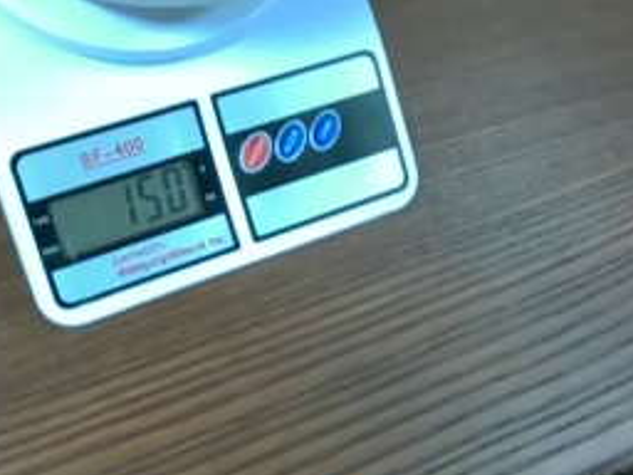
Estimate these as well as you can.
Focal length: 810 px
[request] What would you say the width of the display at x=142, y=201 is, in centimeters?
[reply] 2.1 centimeters
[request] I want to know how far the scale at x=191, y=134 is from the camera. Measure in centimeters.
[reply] 28.6 centimeters
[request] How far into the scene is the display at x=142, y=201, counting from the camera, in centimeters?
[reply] 28.0 centimeters
